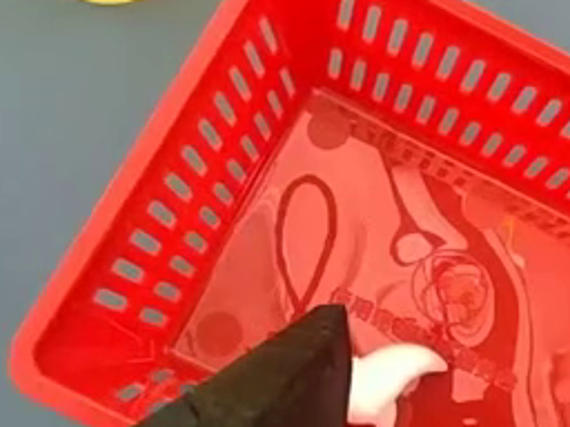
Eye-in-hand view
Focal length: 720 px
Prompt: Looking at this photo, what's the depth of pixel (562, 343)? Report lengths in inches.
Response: about 7.7 inches

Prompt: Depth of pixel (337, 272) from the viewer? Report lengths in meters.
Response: about 0.201 meters

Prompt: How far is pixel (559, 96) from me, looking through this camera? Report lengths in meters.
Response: about 0.162 meters

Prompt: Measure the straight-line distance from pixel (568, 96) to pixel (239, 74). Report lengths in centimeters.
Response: about 7.6 centimeters

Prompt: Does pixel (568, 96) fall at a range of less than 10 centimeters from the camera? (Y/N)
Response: N

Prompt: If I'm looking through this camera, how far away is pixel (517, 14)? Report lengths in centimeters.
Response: about 22.2 centimeters

